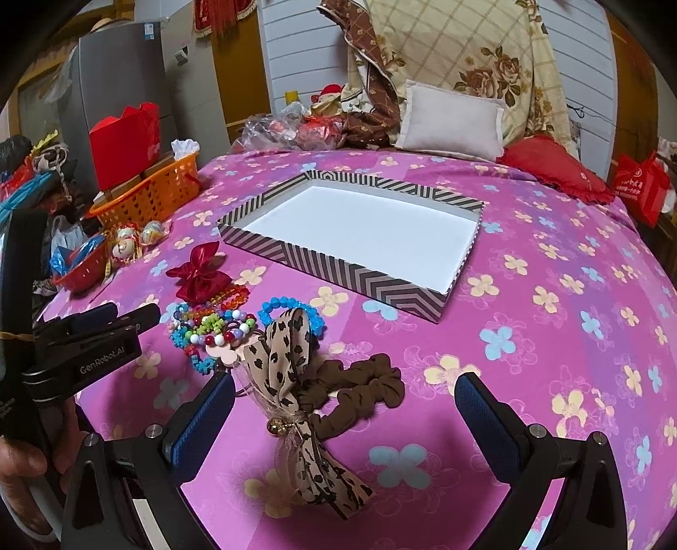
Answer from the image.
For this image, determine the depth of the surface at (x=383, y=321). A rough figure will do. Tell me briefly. It's 235 millimetres away.
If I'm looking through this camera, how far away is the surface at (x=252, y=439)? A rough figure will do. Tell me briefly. 165 millimetres or so.
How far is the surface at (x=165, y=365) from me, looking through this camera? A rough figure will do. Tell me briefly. It's 215 millimetres away.
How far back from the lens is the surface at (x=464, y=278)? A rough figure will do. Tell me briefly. It's about 268 millimetres away.
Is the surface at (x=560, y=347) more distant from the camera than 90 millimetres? Yes.
